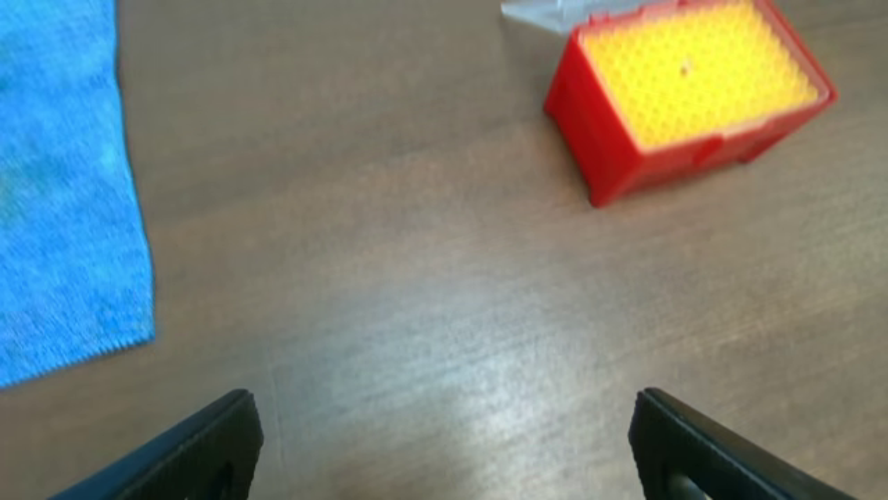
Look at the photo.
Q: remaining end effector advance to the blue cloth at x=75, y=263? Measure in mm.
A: ~127 mm.
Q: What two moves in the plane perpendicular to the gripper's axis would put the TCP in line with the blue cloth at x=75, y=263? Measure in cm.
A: Left 20.0 cm and down 3.7 cm.
